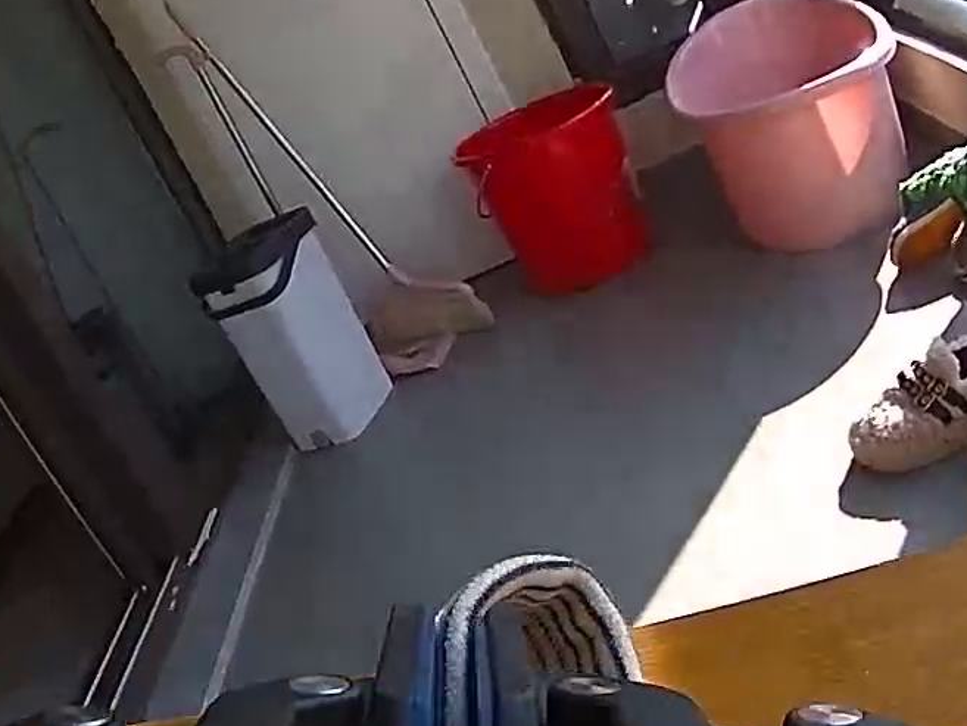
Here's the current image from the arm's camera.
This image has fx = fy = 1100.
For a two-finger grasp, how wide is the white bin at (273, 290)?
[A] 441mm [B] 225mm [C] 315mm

[B] 225mm

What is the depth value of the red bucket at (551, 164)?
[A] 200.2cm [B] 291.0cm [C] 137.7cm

[A] 200.2cm

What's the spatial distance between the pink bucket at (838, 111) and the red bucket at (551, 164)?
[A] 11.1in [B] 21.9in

[B] 21.9in

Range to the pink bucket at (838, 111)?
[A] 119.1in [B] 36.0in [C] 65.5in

[C] 65.5in

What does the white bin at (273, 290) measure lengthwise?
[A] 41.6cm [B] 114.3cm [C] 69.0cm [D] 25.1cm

[A] 41.6cm

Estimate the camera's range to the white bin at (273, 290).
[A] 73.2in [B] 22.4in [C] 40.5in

[A] 73.2in

